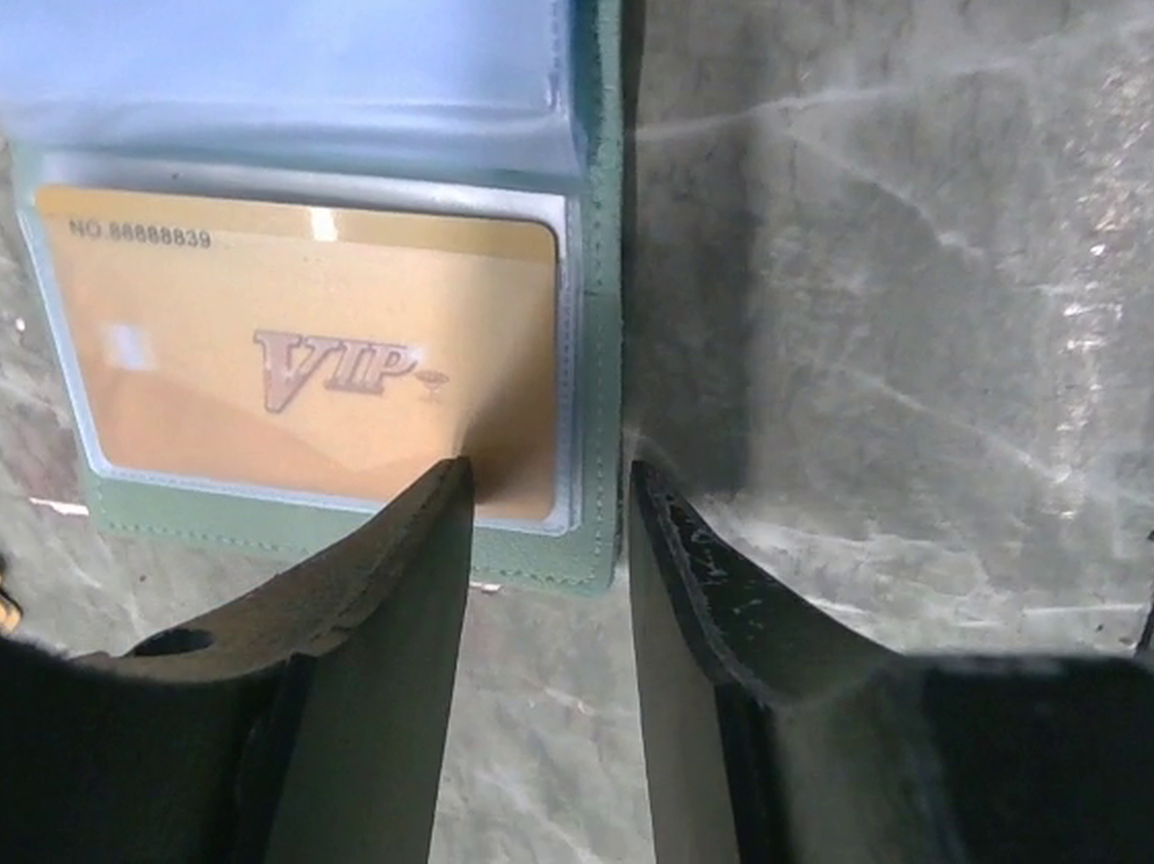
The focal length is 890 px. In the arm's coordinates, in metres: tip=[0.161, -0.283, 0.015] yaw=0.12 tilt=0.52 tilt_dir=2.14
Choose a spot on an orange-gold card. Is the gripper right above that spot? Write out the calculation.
Orange-gold card: pixel (317, 340)
Spot straight below the gripper: (549, 479)
Offset right in the picture ≈ -0.039 m
Offset up in the picture ≈ 0.023 m
Picture right, in the arm's axes = (cos(yaw), sin(yaw)) = (cos(0.12), sin(0.12)) = (0.993, 0.120)
Picture up, in the arm's axes = (-sin(yaw), cos(yaw)) = (-0.120, 0.993)
Move = offset right * picture right + offset up * picture up = -0.039 * (0.993, 0.120) + 0.023 * (-0.120, 0.993) = (-0.041, 0.018) m
Target = tip + move = (0.161, -0.283) + (-0.041, 0.018) = (0.120, -0.265) m
Distance to move = sqrt((-0.041)^2 + 0.018^2) = 0.045 m
Lined up (within 0.02 m)? 0.045 >= 0.02, so no
